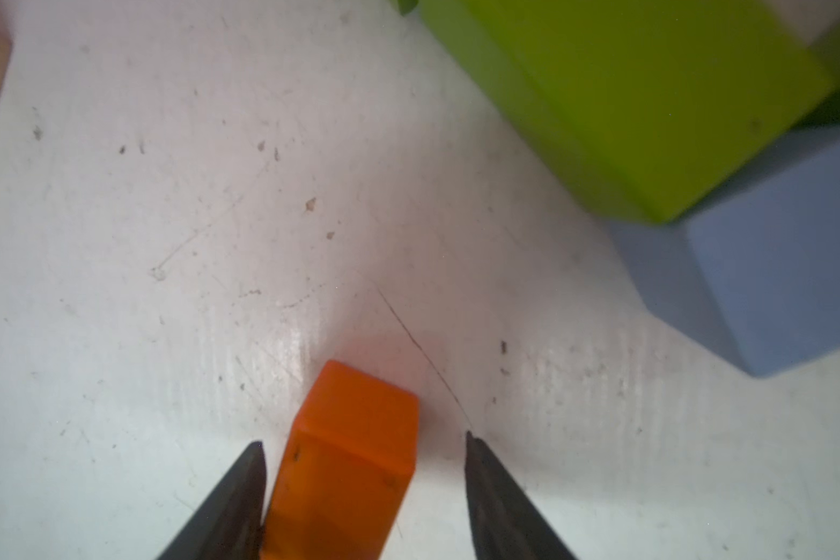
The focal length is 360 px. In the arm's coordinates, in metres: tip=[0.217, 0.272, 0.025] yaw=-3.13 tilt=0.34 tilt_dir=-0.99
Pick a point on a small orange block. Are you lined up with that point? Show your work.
Small orange block: pixel (351, 469)
Where the gripper would land: (372, 460)
Offset right in the image ~ -0.002 m
Offset up in the image ~ 0.009 m (measured parallel to the ground, though from here the point appears below the landing spot)
Image right, in the arm's axes = (cos(yaw), sin(yaw)) = (cos(-3.13), sin(-3.13)) = (-1.000, -0.012)
Image up, in the arm's axes = (-sin(yaw), cos(yaw)) = (0.012, -1.000)
Move = offset right * image right + offset up * image up = -0.002 * (-1.000, -0.012) + 0.009 * (0.012, -1.000) = (0.002, -0.009) m
New position = tip + move = (0.217, 0.272) + (0.002, -0.009) = (0.219, 0.263) m
Distance to move = sqrt(0.002**2 + (-0.009)**2) = 0.009 m
Lined up (within 0.02 m)? 0.009 < 0.02, so yes
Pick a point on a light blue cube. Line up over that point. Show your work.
Light blue cube: pixel (790, 245)
Where the gripper would land: (372, 460)
Offset right in the image ~ 0.074 m
Offset up in the image ~ 0.058 m
Image right, in the arm's axes = (cos(yaw), sin(yaw)) = (cos(-3.13), sin(-3.13)) = (-1.000, -0.012)
Image up, in the arm's axes = (-sin(yaw), cos(yaw)) = (0.012, -1.000)
Move = offset right * image right + offset up * image up = 0.074 * (-1.000, -0.012) + 0.058 * (0.012, -1.000) = (-0.073, -0.059) m
New position = tip + move = (0.217, 0.272) + (-0.073, -0.059) = (0.144, 0.213) m
Distance to move = sqrt((-0.073)**2 + (-0.059)**2) = 0.094 m
Lined up before moving (within 0.02 m)? 0.094 >= 0.02, so no
